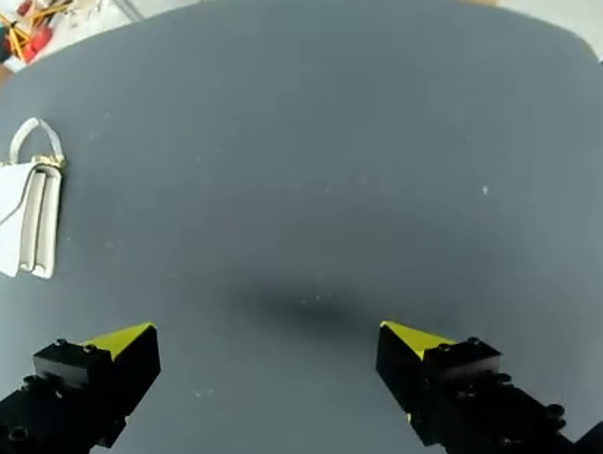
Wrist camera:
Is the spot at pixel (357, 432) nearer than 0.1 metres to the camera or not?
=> nope
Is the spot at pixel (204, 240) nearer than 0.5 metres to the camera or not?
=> yep
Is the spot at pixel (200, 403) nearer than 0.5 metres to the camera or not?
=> yep
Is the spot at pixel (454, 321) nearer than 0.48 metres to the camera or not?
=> yep
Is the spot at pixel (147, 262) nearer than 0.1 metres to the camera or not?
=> nope
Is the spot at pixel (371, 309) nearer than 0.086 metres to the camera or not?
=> nope
